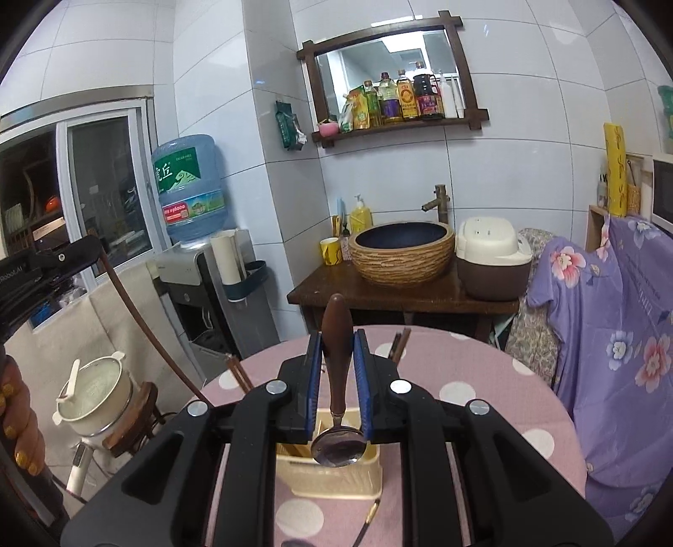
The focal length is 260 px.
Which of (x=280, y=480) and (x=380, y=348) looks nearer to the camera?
(x=280, y=480)

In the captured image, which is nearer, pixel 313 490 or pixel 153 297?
pixel 313 490

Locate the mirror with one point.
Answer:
[391,55]

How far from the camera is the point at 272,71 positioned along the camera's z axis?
2.625 ft

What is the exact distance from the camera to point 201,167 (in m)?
0.77

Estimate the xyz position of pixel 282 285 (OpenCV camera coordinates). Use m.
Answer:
(-0.221, 0.054, 1.035)

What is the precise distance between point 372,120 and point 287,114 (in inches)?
13.65

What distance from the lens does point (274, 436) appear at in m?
0.06

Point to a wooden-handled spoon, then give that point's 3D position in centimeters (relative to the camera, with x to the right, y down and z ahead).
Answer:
[339,379], at (0.1, 5.3, 12.0)

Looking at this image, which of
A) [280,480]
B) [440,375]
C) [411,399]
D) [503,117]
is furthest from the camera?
[503,117]

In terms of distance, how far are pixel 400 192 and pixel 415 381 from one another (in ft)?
2.79

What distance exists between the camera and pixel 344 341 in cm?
12.0

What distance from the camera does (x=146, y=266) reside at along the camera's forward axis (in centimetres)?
87.4

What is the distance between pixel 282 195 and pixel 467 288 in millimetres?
716

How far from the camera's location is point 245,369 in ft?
1.91

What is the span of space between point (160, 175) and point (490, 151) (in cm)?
127.7

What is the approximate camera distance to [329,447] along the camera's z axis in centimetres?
10.2

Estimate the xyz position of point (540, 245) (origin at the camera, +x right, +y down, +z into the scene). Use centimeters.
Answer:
(70.1, -9.3, 68.4)

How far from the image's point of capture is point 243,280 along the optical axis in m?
0.84
